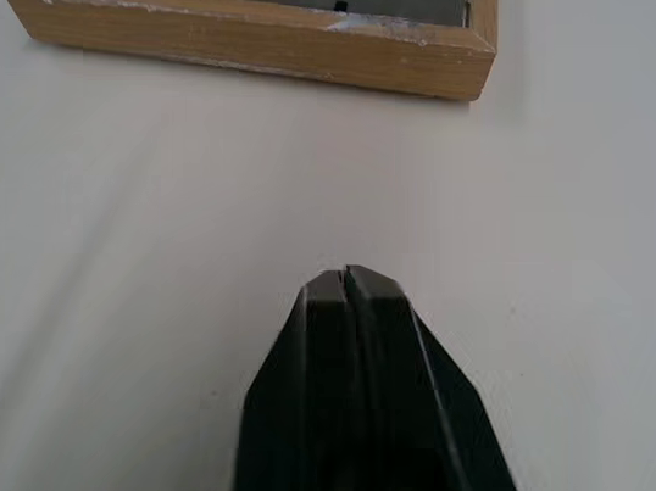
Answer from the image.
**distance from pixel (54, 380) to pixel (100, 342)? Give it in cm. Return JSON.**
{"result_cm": 1.3}

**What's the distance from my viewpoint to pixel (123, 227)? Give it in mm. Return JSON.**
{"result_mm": 130}

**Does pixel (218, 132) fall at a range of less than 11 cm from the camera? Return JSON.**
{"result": false}

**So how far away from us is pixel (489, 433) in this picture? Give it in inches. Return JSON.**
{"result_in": 2.5}

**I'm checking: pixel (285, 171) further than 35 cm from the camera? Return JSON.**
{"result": false}

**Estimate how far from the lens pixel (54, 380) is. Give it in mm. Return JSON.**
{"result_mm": 112}

